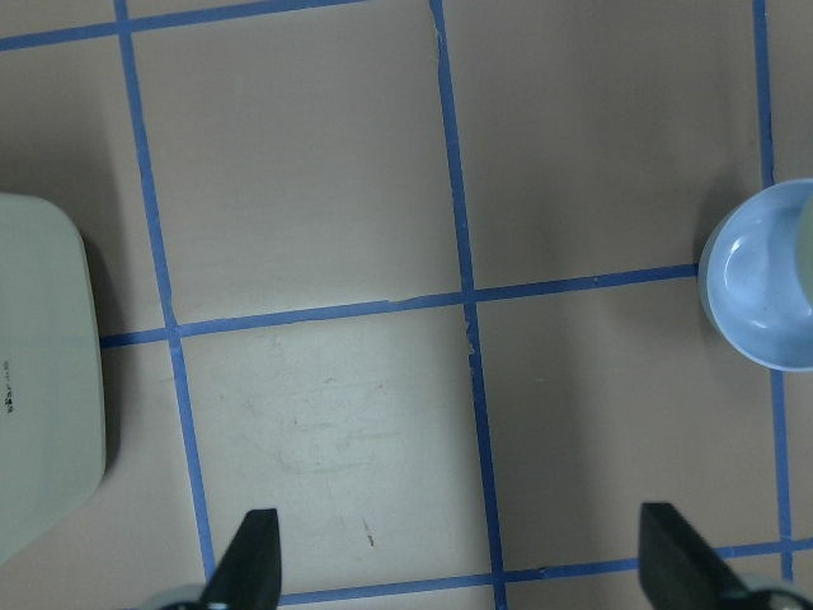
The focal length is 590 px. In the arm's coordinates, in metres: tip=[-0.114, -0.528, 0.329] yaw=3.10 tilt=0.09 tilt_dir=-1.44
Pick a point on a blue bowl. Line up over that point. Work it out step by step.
Blue bowl: pixel (752, 295)
Spot straight below the gripper: (434, 367)
Error right in the picture ~ 0.253 m
Error up in the picture ~ 0.055 m
Picture right, in the arm's axes = (cos(yaw), sin(yaw)) = (cos(3.10), sin(3.10)) = (-0.999, 0.042)
Picture up, in the arm's axes = (-sin(yaw), cos(yaw)) = (-0.042, -0.999)
Move = error right * picture right + error up * picture up = 0.253 * (-0.999, 0.042) + 0.055 * (-0.042, -0.999) = (-0.255, -0.044) m
Target = tip + move = (-0.114, -0.528) + (-0.255, -0.044) = (-0.369, -0.572) m
Distance to move = sqrt((-0.255)**2 + (-0.044)**2) = 0.259 m
Lined up to begin with (within 0.02 m)? 0.259 >= 0.02, so no
